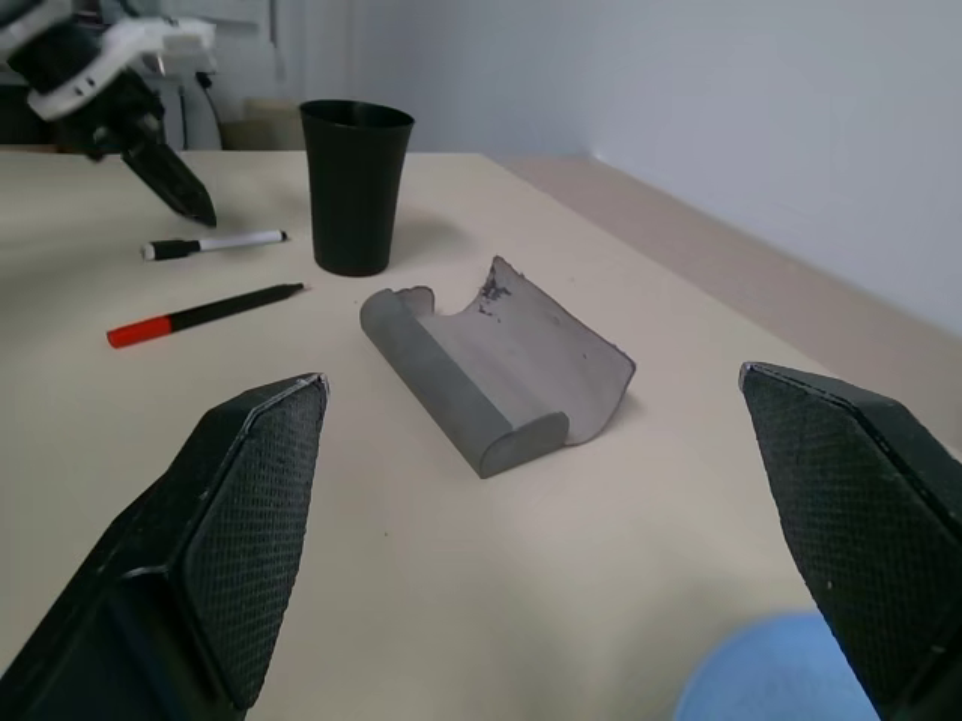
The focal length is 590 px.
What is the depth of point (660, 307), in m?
0.503
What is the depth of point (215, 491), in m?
0.063
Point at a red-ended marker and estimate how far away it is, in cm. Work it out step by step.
Location: (158, 326)
Edge pixels: (109, 340), (303, 285)
Apparent size = √((303 - 109)² + (340 - 285)²) = 202 px
Real size ≈ 13.0 cm
Distance from the camera = focal length × real size / apparent size = 590 × 13.0 / 202 = 38.0 cm
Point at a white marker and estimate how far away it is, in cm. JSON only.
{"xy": [161, 248], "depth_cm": 43.2}
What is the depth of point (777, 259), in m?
0.649
